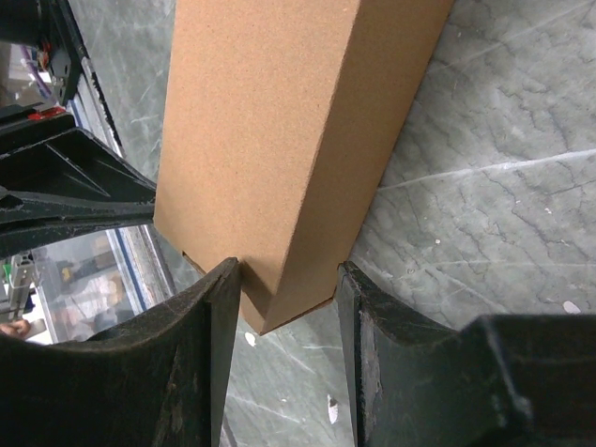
The depth at pixel 318,198 is 12.8 centimetres.
In camera coordinates, pixel 122,97 has a depth of 32.6 centimetres.
Pixel 35,140 appears at a camera distance of 20.9 centimetres.
Ranking pixel 243,200 and pixel 542,218 by depth, the farther comes out as pixel 243,200.
By my estimate, pixel 466,53 is 12.7 centimetres from the camera.
